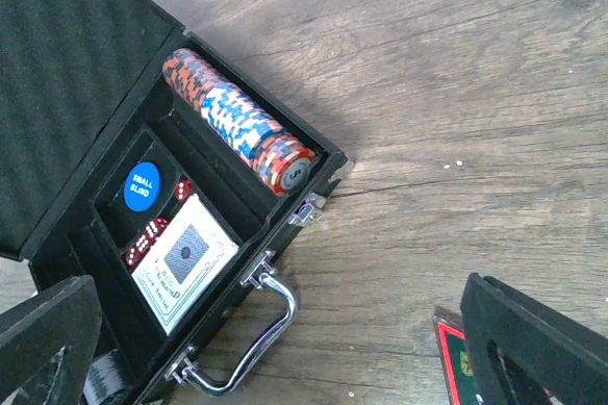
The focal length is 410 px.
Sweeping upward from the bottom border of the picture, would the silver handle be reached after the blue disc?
no
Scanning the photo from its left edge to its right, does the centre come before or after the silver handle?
after
